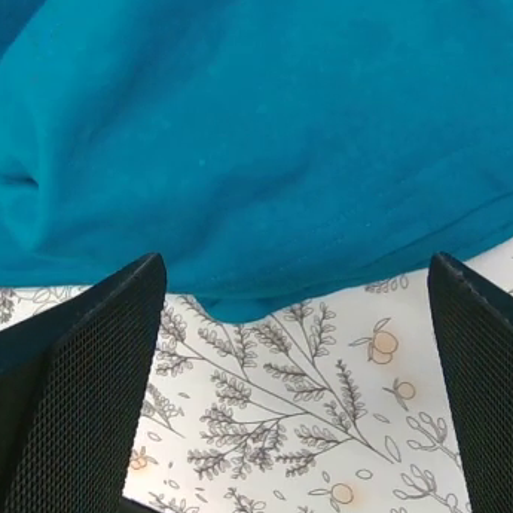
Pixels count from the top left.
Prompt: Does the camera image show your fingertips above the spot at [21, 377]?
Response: yes

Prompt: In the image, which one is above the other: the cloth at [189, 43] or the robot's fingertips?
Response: the cloth at [189, 43]

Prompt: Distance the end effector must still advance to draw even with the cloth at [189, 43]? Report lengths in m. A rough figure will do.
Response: 0.07 metres

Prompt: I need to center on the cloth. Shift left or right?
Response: left

